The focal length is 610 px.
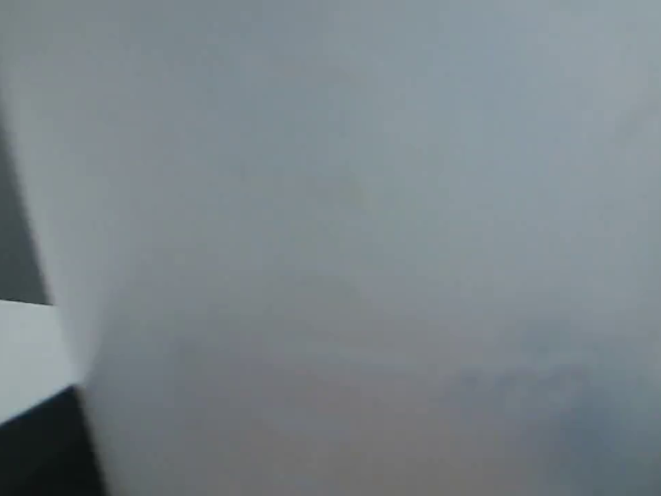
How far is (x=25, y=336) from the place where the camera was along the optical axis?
0.501m

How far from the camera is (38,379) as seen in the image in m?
0.468

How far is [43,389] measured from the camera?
18.12 inches

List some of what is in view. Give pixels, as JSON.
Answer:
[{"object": "squeeze bottle", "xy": [361, 262]}]

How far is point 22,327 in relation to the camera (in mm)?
509

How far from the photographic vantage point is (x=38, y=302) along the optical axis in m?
0.537
